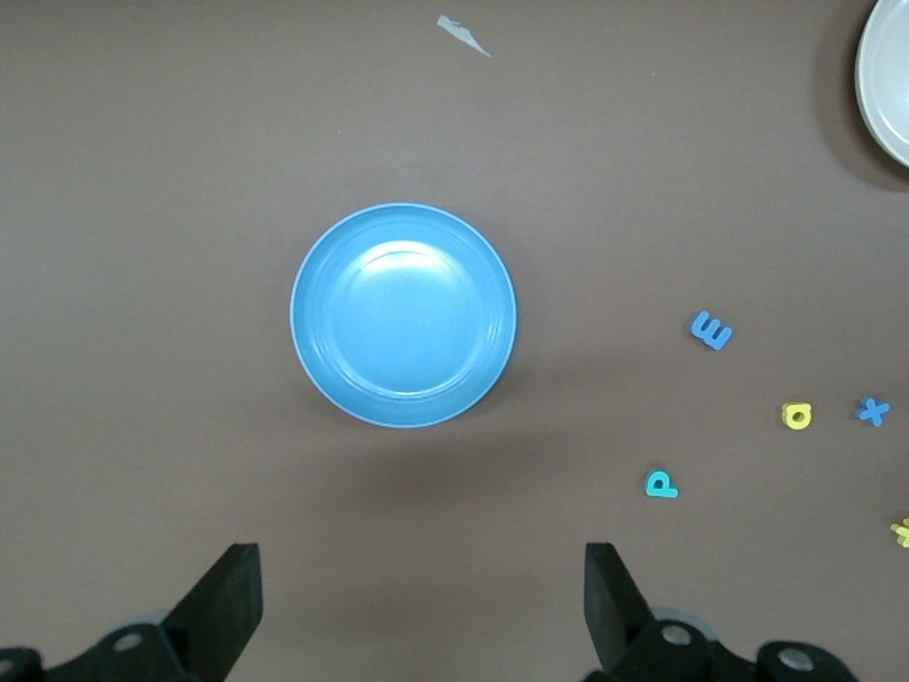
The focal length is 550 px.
Tell me the sideways distance I'd have to cover to line up with the blue plate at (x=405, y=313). (Unit: cm) No need to be exact. Count right as positive.
-4
How far should the fingers shift up or down, in the wrist frame, to be in line with the blue plate (cm)? No need to be exact. Use signs: + is up.
6
What's the camera's distance to the blue plate (cm)? No need to be exact.
50
